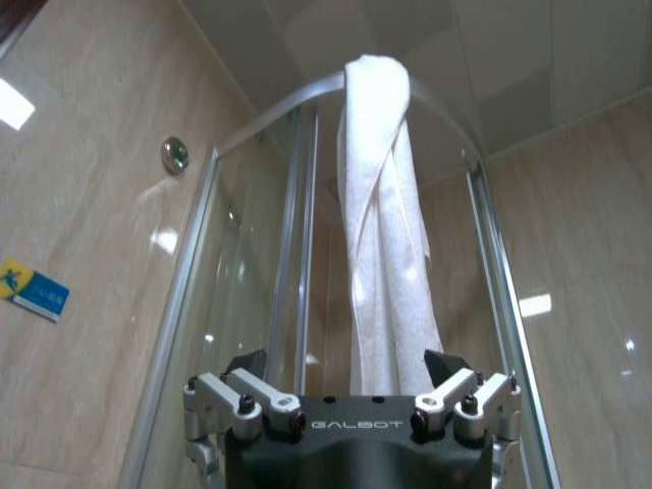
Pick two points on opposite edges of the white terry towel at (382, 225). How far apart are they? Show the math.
Real size: about 14.7 cm
Opposite edges: (345, 227), (423, 223)
Apparent size = sqrt((423 - 345)^2 + (227 - 223)^2) = 78 px
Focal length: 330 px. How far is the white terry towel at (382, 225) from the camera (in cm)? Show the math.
Distance = focal length * real size / apparent size = 330 * 14.7 / 78 = 62.2 cm
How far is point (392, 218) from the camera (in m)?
0.611
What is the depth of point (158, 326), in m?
0.893
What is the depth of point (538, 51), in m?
1.222
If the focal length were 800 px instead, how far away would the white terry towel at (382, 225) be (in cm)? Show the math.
Distance = focal length * real size / apparent size = 800 * 14.7 / 78 = 150.8 cm
